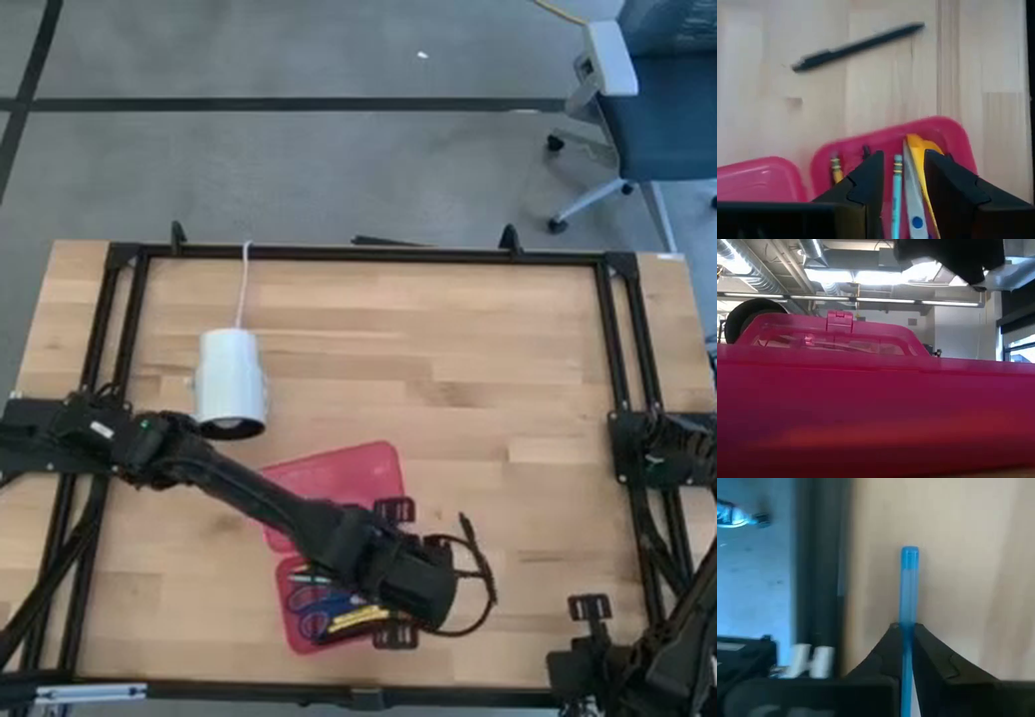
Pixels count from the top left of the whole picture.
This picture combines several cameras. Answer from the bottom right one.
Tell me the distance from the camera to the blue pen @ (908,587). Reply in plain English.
Roughly 3.8 inches.
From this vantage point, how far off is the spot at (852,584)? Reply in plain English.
About 3.8 inches.
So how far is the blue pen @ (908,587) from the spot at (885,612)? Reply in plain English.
Looks like 0.6 inches.
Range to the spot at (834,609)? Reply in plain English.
It's 3.8 inches away.
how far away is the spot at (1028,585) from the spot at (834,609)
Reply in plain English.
That's roughly 3.5 inches.
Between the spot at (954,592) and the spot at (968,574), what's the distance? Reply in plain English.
It comes to 0.4 inches.
